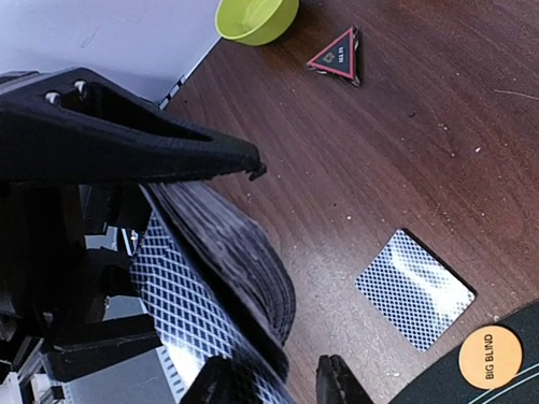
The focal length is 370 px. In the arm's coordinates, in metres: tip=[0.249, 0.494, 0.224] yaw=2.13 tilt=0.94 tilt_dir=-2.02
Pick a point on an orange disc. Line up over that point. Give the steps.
Orange disc: pixel (492, 351)
Spot straight below the gripper: (274, 372)
Offset right in the picture ≈ 0.046 m
Offset up in the picture ≈ -0.030 m (as if seen from straight overhead; perspective puts the point's pixel above the landing spot)
Picture right, in the arm's axes = (cos(yaw), sin(yaw)) = (cos(2.13), sin(2.13)) = (-0.531, 0.848)
Picture up, in the arm's axes = (-sin(yaw), cos(yaw)) = (-0.848, -0.531)
Move = offset right × picture right + offset up × picture up = 0.046 × (-0.531, 0.848) + (-0.030) × (-0.848, -0.531) = (0.001, 0.055) m
Goal = tip + move = (0.249, 0.494) + (0.001, 0.055) = (0.250, 0.549) m
Distance to move = √(0.001² + 0.055²) = 0.055 m
Lined up before moving (within 0.02 m)? 0.055 ≥ 0.02, so no
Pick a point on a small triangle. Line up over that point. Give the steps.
Small triangle: pixel (336, 60)
Spot straight below the gripper: (274, 372)
Offset right in the picture ≈ -0.056 m (as if seen from straight overhead; perspective puts the point's pixel right of the landing spot)
Offset up in the picture ≈ 0.251 m
Picture right, in the arm's axes = (cos(yaw), sin(yaw)) = (cos(2.13), sin(2.13)) = (-0.531, 0.848)
Picture up, in the arm's axes = (-sin(yaw), cos(yaw)) = (-0.848, -0.531)
Move = offset right × picture right + offset up × picture up = -0.056 × (-0.531, 0.848) + 0.251 × (-0.848, -0.531) = (-0.183, -0.181) m
Goal = tip + move = (0.249, 0.494) + (-0.183, -0.181) = (0.066, 0.313) m
Distance to move = √((-0.183)² + (-0.181)²) = 0.257 m
Lined up before moving (within 0.02 m)? 0.257 ≥ 0.02, so no
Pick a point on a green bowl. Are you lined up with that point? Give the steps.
Green bowl: pixel (259, 4)
Spot straight below the gripper: (274, 372)
Offset right in the picture ≈ -0.145 m
Offset up in the picture ≈ 0.380 m
Picture right, in the arm's axes = (cos(yaw), sin(yaw)) = (cos(2.13), sin(2.13)) = (-0.531, 0.848)
Picture up, in the arm's axes = (-sin(yaw), cos(yaw)) = (-0.848, -0.531)
Move = offset right × picture right + offset up × picture up = -0.145 × (-0.531, 0.848) + 0.380 × (-0.848, -0.531) = (-0.245, -0.325) m
Goal = tip + move = (0.249, 0.494) + (-0.245, -0.325) = (0.004, 0.169) m
Distance to move = √((-0.245)² + (-0.325)²) = 0.407 m
Lined up (within 0.02 m)? 0.407 ≥ 0.02, so no
